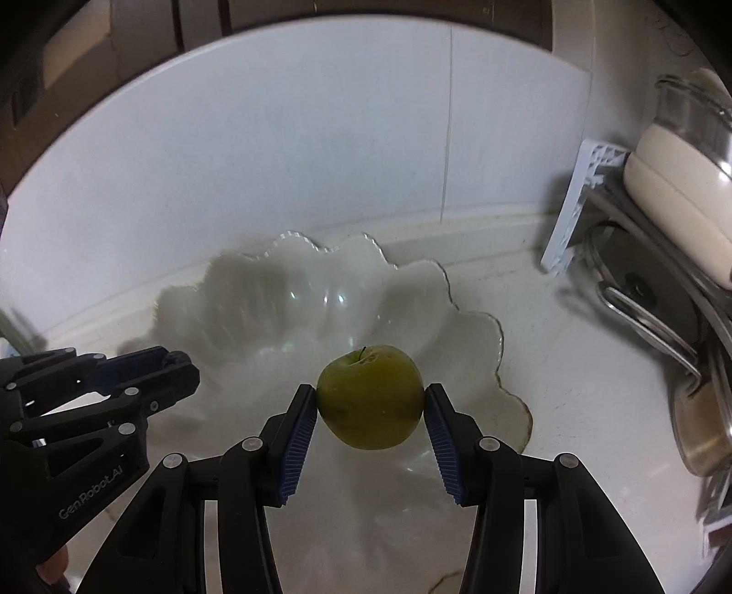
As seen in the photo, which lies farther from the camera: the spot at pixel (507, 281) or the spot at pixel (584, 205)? spot at pixel (507, 281)
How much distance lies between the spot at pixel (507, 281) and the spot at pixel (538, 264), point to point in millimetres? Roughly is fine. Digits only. 62
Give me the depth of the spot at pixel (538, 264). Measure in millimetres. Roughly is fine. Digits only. 299
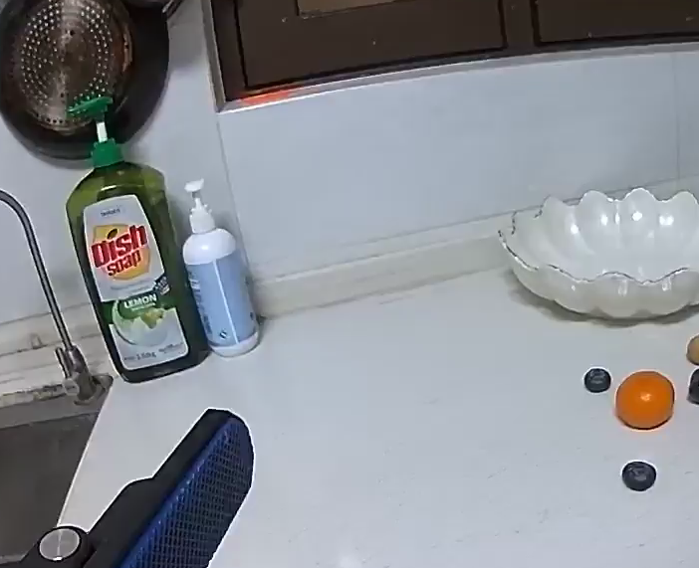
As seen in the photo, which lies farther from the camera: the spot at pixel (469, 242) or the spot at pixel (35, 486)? spot at pixel (469, 242)
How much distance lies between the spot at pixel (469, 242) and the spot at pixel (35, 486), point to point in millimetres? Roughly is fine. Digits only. 576
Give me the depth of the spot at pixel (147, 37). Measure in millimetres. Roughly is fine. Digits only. 610
